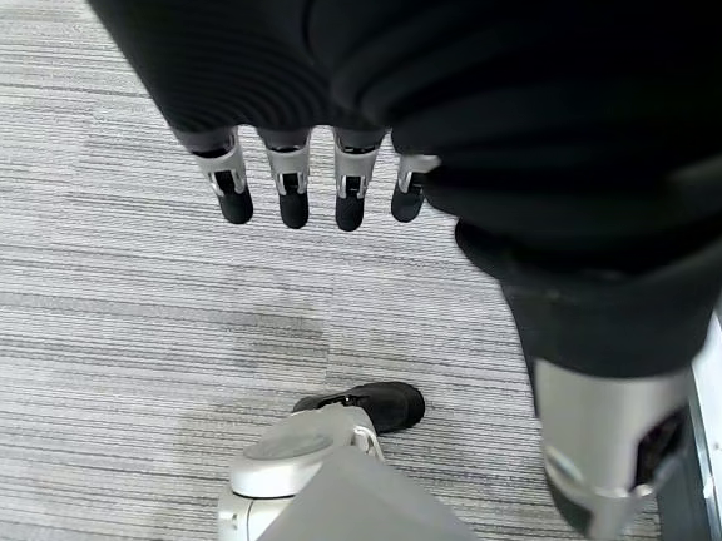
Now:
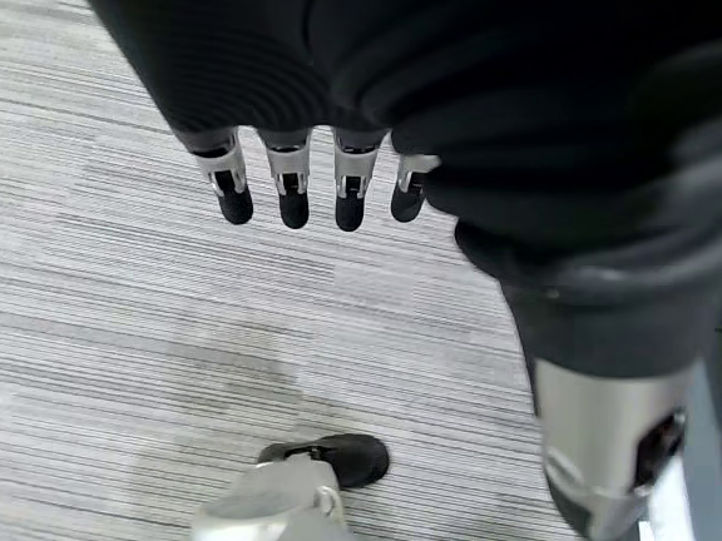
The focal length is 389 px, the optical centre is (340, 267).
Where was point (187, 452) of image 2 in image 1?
[222, 411]
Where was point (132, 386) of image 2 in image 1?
[162, 353]
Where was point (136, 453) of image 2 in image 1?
[174, 416]
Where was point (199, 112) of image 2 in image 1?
on the gripper
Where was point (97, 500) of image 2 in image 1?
[144, 462]
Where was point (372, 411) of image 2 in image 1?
[402, 358]
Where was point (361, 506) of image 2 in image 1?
[400, 450]
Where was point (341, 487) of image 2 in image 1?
[377, 432]
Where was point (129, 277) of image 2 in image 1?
[145, 249]
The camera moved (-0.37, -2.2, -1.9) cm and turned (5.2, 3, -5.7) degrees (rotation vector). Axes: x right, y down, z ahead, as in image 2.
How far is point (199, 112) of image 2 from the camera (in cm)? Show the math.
In image 1: it moves with the camera, so can't triangulate
Depth ≈ 7.5 cm
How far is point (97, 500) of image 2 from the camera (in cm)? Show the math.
In image 1: (144, 462)
Lens distortion: small
With the camera's turn undone = (144, 462) rotated by (-5.2, -3, 5.7) degrees = (85, 492)
Parallax in x = 85 − 97 = -12 px
Pixels from centre = 85 − 340 = -255 px
Depth = (focal length × move right − pixels from centre × move ahead) / parallax = (389 × (-0.37) − (-255) × (-1.9)) / (-12) = (-143.93 − 484.5) / (-12) = -628.43 / (-12) = 52.4 cm
